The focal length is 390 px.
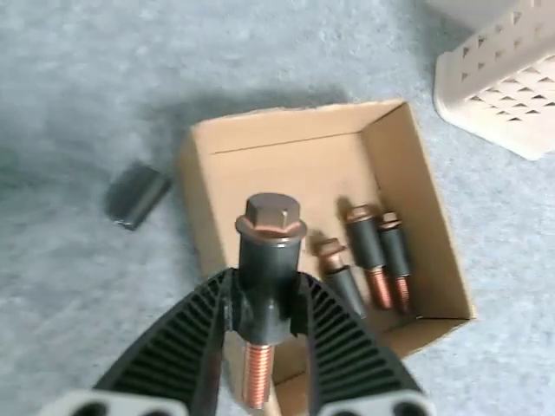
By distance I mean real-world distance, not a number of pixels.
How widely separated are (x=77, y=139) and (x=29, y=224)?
5.2 cm

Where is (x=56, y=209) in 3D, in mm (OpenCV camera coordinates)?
(-122, 0, 208)

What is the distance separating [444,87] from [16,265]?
34.2 cm

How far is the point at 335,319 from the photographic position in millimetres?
101

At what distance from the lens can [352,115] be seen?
268 millimetres

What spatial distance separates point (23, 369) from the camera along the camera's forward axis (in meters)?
0.184

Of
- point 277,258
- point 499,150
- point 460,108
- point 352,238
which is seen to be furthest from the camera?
point 499,150

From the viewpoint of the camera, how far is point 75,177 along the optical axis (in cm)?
21.6

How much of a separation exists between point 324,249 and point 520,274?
22.4cm

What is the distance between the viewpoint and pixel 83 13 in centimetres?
24.0

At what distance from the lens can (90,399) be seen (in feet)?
0.230

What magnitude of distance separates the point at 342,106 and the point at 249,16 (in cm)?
11.4

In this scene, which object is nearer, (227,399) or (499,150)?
(227,399)

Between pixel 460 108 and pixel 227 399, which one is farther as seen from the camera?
pixel 460 108

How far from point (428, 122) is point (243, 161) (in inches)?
7.52

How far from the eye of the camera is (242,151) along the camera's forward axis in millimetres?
265

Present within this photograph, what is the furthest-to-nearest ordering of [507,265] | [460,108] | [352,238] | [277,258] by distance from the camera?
1. [507,265]
2. [460,108]
3. [352,238]
4. [277,258]

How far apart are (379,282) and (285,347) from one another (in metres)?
0.081

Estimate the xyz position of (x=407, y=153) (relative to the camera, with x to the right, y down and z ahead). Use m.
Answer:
(0.085, -0.039, 0.279)

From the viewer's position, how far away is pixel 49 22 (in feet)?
0.753

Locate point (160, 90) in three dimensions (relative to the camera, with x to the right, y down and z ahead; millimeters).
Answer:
(-81, -75, 250)

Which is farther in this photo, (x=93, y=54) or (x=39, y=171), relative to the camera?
(x=93, y=54)

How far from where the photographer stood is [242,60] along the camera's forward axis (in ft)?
0.934
